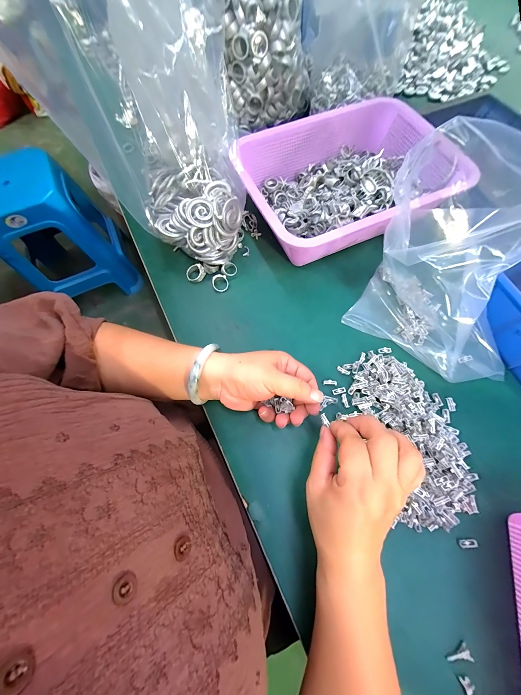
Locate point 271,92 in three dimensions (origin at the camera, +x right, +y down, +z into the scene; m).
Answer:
(0.018, -0.421, 0.410)

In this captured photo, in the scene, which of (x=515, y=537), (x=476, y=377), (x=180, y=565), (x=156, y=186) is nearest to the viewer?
(x=180, y=565)

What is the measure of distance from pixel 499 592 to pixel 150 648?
1.020ft

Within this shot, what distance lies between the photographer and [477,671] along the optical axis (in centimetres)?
21.9

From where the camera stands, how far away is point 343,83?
41.5cm

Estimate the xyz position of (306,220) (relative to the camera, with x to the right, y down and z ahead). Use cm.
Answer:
(7.0, -19.5, 38.1)

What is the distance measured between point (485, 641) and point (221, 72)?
1.970 feet

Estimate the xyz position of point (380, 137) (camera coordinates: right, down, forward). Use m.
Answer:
(0.208, -0.365, 0.432)

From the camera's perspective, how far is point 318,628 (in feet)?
0.65

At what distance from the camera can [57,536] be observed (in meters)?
0.13

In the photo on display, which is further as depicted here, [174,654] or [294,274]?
[294,274]

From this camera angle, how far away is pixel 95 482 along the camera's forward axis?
15.4cm

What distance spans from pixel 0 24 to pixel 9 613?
2.30 metres

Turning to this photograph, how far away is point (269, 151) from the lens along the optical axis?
389 mm

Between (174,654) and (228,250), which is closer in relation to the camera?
(174,654)

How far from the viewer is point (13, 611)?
11.4 centimetres

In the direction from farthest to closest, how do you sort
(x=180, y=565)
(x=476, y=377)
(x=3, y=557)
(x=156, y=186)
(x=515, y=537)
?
(x=156, y=186) → (x=476, y=377) → (x=515, y=537) → (x=180, y=565) → (x=3, y=557)

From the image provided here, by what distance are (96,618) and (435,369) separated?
37.5 cm

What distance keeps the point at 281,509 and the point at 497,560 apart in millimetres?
213

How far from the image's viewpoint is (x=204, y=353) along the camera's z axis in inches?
10.15

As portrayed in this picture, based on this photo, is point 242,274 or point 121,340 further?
point 242,274

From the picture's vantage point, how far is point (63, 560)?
131 mm

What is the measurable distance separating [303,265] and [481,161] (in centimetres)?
21.6
